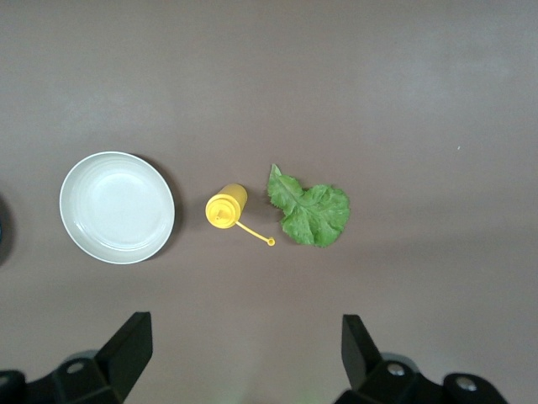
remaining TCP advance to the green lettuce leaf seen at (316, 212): 402mm
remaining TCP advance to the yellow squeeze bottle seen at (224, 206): 267mm
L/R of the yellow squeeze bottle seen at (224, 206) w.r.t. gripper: left
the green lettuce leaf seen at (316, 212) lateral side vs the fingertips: right
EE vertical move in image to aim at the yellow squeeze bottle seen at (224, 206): up
